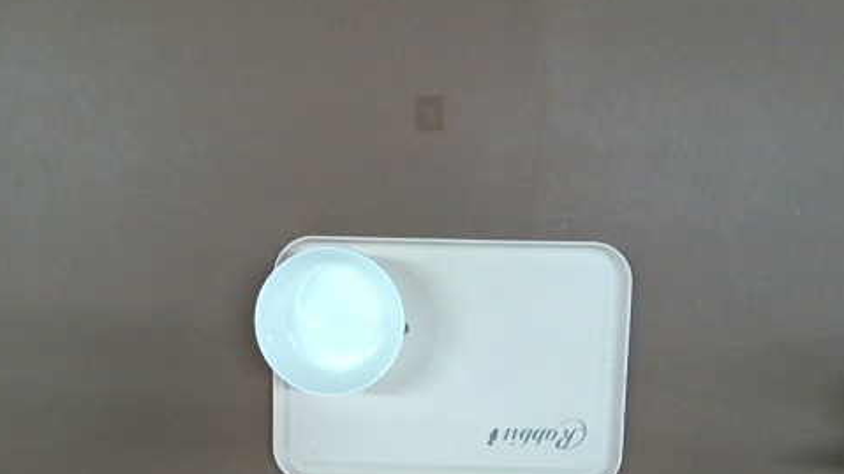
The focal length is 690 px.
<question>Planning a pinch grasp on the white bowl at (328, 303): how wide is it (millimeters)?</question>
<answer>120 mm</answer>
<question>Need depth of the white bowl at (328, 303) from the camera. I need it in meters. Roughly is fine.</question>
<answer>0.58 m</answer>
